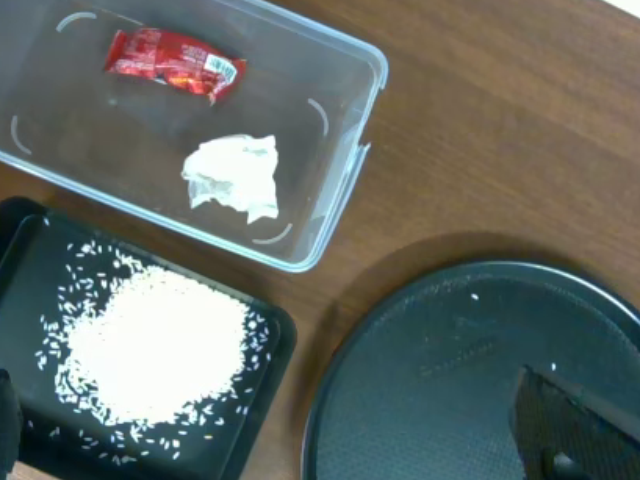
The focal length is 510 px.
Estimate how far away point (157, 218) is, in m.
0.366
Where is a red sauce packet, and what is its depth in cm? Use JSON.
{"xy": [154, 55], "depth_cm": 44.5}
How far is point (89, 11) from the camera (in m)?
0.481
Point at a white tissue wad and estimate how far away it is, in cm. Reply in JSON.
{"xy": [227, 174], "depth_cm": 43.7}
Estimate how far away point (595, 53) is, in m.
0.514
